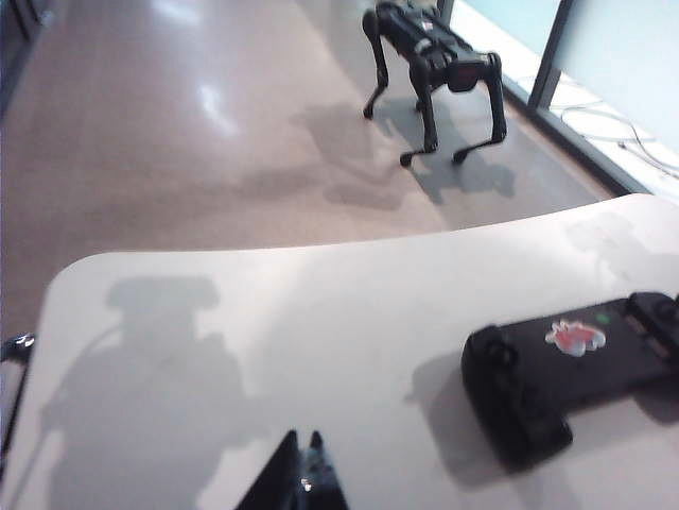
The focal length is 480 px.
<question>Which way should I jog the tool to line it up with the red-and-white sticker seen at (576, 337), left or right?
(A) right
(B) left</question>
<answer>(A)</answer>
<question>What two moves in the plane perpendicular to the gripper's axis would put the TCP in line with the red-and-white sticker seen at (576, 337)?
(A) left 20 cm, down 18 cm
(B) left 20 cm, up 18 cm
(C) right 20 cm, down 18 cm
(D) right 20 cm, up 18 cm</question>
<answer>(C)</answer>
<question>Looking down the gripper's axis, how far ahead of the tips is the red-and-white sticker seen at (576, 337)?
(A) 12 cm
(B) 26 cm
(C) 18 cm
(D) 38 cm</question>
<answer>(B)</answer>
